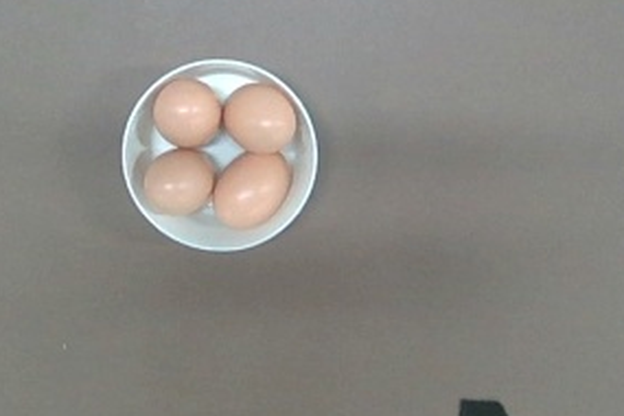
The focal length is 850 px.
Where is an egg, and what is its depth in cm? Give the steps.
Position in the image: (250, 191)
Edge pixels: (213, 191), (285, 191)
Span in the image = 285 - 213 = 72 px
Physical span ≈ 4.5 cm
Depth = focal length · physical span / span in the image = 850 · 4.5 / 72 = 53.1 cm
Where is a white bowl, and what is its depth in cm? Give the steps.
Position in the image: (202, 230)
Edge pixels: (123, 155), (316, 155)
Span in the image = 316 - 123 = 193 px
Physical span ≈ 11.9 cm
Depth = focal length · physical span / span in the image = 850 · 11.9 / 193 = 52.4 cm
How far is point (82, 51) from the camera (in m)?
0.552
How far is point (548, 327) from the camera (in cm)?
57.9
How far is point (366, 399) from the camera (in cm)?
58.7
